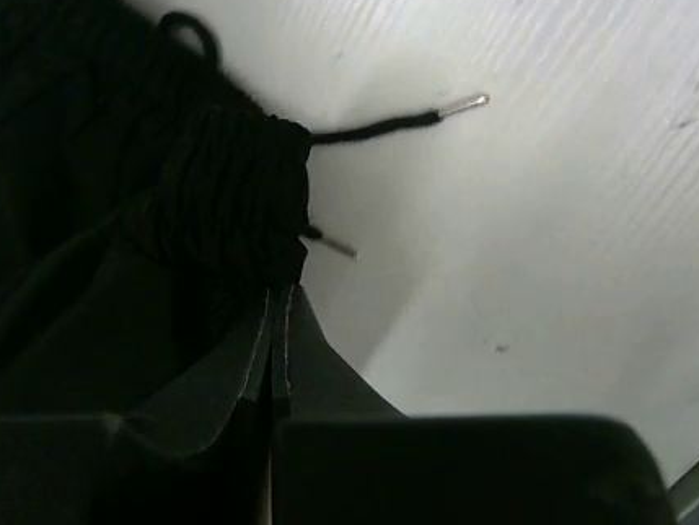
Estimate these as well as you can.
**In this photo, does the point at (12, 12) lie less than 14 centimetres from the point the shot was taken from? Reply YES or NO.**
NO.

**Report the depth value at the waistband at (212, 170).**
20 centimetres.

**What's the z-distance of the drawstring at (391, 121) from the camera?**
23 centimetres.

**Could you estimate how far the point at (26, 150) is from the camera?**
25 centimetres.

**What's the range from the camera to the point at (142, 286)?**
21 centimetres.

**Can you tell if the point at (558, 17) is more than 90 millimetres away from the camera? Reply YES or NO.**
YES.

